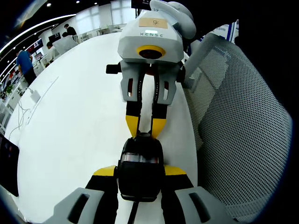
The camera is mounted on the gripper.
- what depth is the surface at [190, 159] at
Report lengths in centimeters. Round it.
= 16
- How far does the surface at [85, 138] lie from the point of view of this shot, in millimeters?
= 181
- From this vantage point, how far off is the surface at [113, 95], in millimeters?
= 247
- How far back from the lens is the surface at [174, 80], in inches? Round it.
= 5
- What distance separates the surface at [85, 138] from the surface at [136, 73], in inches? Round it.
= 6
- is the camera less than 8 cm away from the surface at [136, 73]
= No
